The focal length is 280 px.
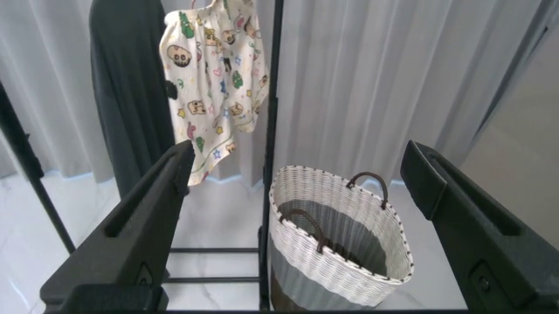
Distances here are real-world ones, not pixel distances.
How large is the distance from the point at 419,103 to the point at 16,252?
6.547 ft

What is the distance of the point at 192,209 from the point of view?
1.442m

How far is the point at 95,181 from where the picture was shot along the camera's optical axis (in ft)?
5.034

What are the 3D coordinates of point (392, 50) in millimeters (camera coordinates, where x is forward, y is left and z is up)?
(1305, -538, 506)

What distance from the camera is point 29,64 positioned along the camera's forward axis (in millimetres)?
1231

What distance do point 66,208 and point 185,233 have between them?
2.002ft

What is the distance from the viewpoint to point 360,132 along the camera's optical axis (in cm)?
156.1

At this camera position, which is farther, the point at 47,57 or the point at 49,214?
the point at 47,57

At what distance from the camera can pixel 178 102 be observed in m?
0.626

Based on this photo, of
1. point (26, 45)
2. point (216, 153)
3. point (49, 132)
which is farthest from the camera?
point (49, 132)

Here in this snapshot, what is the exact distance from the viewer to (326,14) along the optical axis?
118.2 cm

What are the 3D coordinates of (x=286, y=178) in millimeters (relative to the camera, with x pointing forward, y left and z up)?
(1057, -30, -78)

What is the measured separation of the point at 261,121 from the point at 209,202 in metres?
0.515

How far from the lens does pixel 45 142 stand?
1461 mm

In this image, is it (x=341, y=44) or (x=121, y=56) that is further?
(x=341, y=44)

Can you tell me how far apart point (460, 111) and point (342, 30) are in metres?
0.884

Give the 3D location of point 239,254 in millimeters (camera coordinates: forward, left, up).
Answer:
(1248, 171, -432)

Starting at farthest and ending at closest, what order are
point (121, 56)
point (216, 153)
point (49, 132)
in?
point (49, 132) → point (216, 153) → point (121, 56)

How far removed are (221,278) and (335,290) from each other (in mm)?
559

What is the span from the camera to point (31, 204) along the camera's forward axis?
4.399 ft

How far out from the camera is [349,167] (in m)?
1.706

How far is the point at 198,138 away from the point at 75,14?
37.72 inches

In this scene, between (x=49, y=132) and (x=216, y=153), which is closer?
(x=216, y=153)
